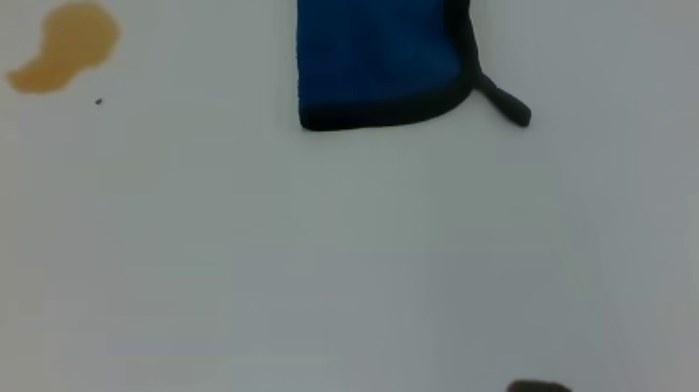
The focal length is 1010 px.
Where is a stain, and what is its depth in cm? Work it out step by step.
Position in the image: (80, 30)
Edges: (9, 80), (110, 16)
Size in the image = √((110 - 9)² + (80 - 16)²) = 120 px
Real size ≈ 7.3 cm
Distance = focal length · real size / size in the image = 1010 · 7.3 / 120 = 61.4 cm
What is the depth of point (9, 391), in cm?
50.6
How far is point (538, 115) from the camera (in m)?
0.571
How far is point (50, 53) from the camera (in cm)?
61.7
